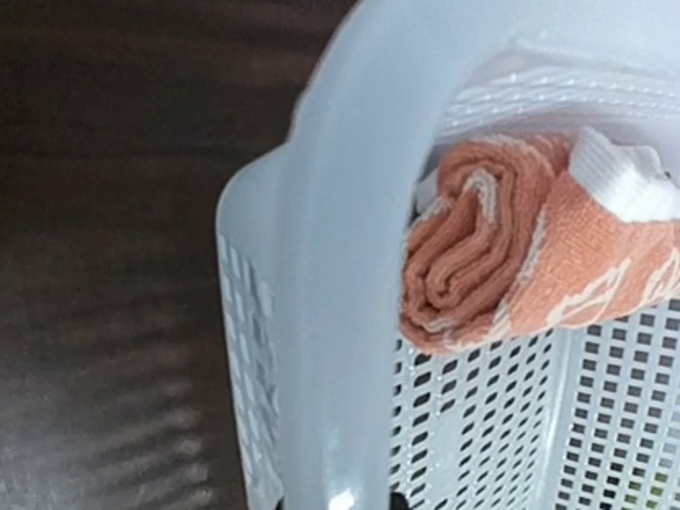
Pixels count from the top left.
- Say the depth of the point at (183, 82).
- About 13.8 centimeters.
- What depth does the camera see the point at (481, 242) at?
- About 14.6 centimeters.
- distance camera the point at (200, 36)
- About 13.8 centimeters.
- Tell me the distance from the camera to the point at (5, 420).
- About 12.2 centimeters.
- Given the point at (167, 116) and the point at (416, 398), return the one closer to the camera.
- The point at (167, 116).
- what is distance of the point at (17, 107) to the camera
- About 11.1 centimeters.
